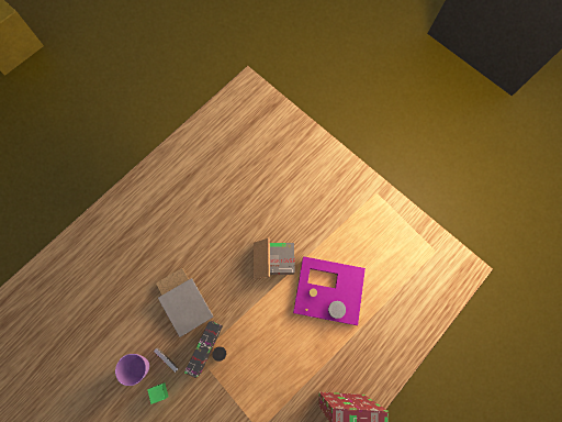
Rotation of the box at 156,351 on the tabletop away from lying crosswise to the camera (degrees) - 41 degrees
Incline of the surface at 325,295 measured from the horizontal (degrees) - 0 degrees
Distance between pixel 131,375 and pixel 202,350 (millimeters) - 213 mm
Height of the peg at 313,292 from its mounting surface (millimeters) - 11 mm
